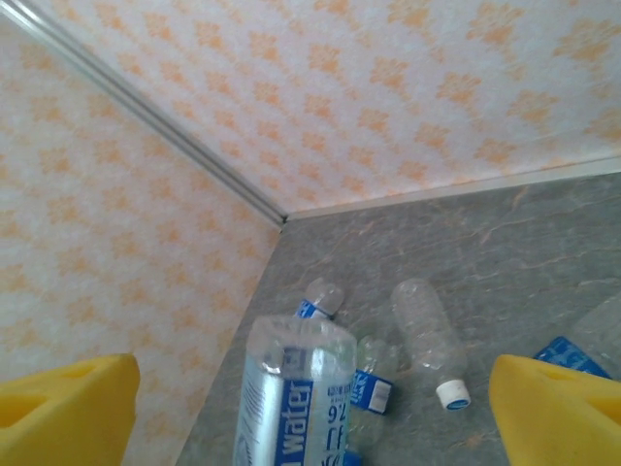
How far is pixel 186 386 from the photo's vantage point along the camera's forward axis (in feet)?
2.67

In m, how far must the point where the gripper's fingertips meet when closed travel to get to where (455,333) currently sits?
0.41

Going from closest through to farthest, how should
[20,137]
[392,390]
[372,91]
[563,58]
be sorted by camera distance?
[563,58], [392,390], [372,91], [20,137]

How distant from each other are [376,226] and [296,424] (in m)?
0.53

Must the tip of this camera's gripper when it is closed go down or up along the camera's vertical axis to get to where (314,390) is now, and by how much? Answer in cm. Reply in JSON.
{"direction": "down", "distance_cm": 5.2}

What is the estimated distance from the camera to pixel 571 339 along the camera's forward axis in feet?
1.13

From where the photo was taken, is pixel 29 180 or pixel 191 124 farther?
pixel 191 124

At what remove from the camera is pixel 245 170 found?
0.89 metres

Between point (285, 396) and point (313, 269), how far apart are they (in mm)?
564

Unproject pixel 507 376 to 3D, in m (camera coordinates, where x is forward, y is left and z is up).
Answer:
(0.086, -0.044, -0.034)

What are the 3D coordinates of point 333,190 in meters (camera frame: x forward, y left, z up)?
(0.823, -0.041, 0.084)

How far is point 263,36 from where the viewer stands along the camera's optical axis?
543 mm

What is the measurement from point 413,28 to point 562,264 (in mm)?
331

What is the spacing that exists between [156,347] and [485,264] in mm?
649

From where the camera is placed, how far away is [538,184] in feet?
1.72

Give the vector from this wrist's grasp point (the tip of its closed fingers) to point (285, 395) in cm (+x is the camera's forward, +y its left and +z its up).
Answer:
(10.5, 1.5, -5.2)

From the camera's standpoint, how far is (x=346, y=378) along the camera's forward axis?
0.22m

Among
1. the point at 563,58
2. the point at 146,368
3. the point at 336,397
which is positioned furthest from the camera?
the point at 146,368

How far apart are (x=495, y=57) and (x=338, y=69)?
0.679 ft

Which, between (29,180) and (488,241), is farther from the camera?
(29,180)

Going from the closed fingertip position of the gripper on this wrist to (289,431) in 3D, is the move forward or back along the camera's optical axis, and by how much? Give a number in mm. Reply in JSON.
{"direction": "forward", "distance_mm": 105}

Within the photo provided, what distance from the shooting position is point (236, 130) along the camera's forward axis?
77.0 centimetres

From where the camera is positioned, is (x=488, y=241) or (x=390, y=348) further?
(x=488, y=241)

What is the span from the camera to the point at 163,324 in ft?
2.61

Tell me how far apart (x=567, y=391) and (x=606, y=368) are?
0.33 metres

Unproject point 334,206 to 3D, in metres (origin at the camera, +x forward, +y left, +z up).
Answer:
(0.858, -0.045, 0.053)

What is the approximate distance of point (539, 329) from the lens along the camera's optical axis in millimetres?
420
